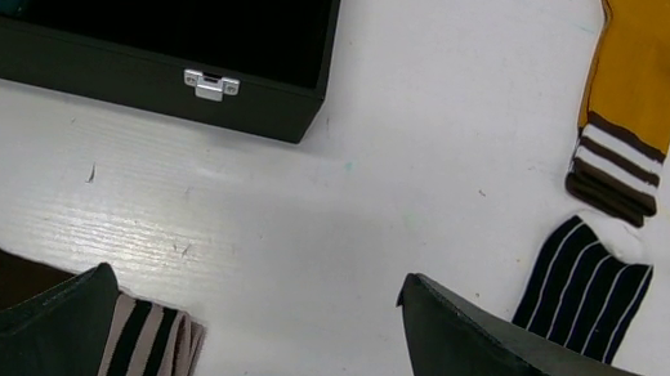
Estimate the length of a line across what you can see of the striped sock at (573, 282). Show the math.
Actual size ≈ 8.5 cm
Edge pixels: (535, 265), (636, 311)
Size in pixels = √((636 - 535)² + (311 - 265)²) = 111 px
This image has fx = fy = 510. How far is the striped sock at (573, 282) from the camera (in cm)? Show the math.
Depth = focal length × actual size / size in pixels = 510 × 8.5 / 111 = 39.1 cm
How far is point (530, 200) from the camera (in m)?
0.38
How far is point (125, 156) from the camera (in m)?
0.34
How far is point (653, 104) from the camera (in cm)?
40.5
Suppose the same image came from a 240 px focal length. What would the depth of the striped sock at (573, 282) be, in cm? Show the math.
Depth = focal length × actual size / size in pixels = 240 × 8.5 / 111 = 18.4 cm
